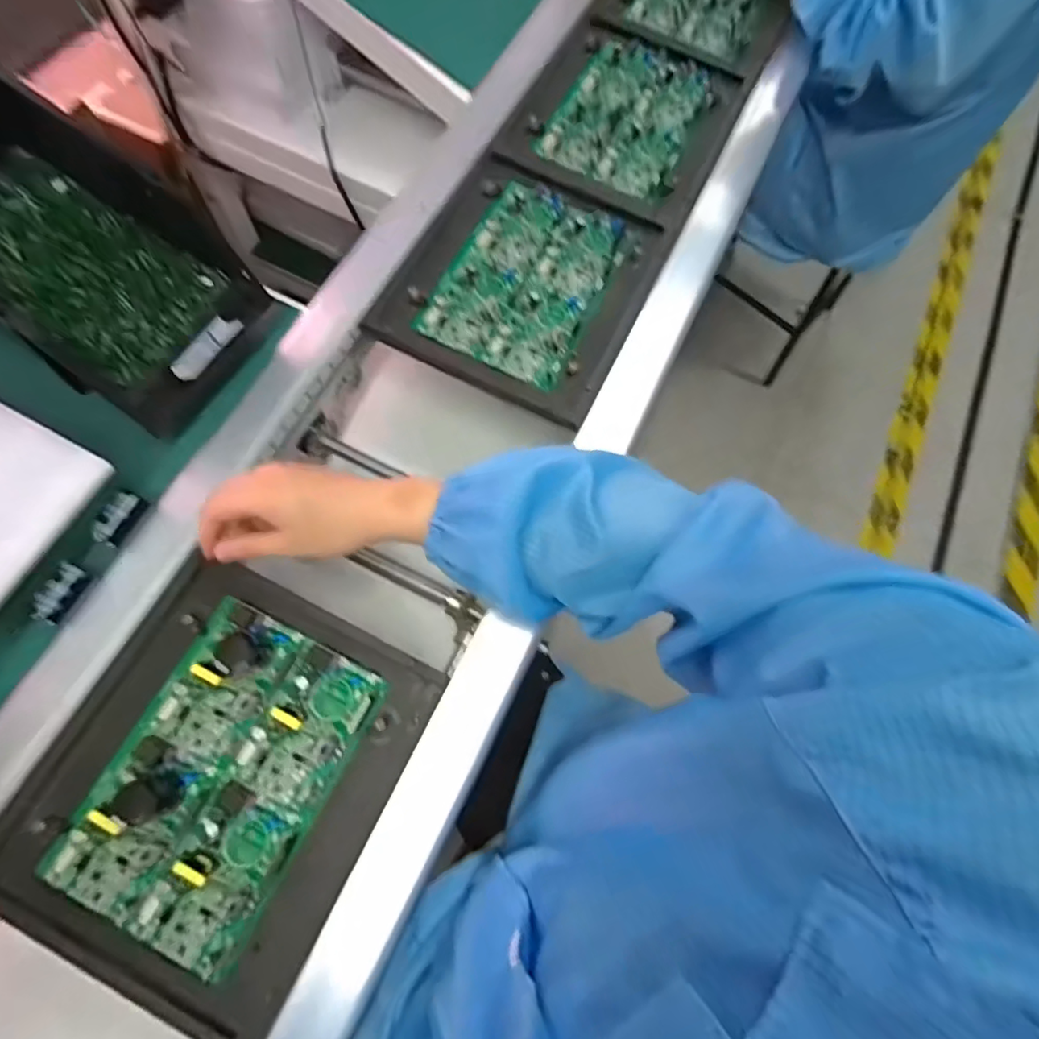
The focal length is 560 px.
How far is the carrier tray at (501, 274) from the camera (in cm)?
57.5
